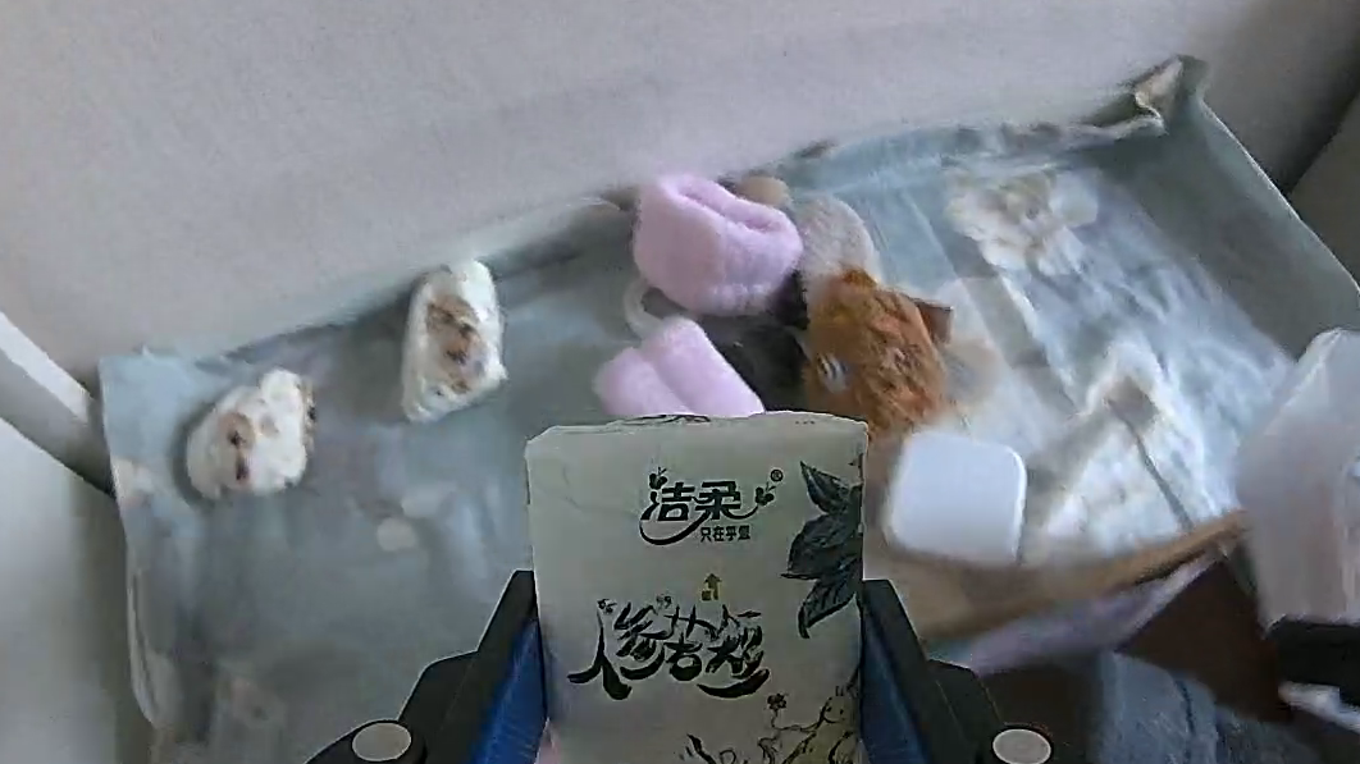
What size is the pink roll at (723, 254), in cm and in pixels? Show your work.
Real size ≈ 7.6 cm
Endpoints: (636, 217), (783, 281)
Apparent size = √((783 - 636)² + (281 - 217)²) = 160 px
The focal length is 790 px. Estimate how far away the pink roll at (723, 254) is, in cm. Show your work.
Depth = focal length × real size / apparent size = 790 × 7.6 / 160 = 37.5 cm
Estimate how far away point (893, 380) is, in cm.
33.2
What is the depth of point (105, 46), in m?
0.191
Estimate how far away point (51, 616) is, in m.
0.285
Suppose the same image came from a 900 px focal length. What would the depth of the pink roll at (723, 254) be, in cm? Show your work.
Depth = focal length × real size / apparent size = 900 × 7.6 / 160 = 42.8 cm
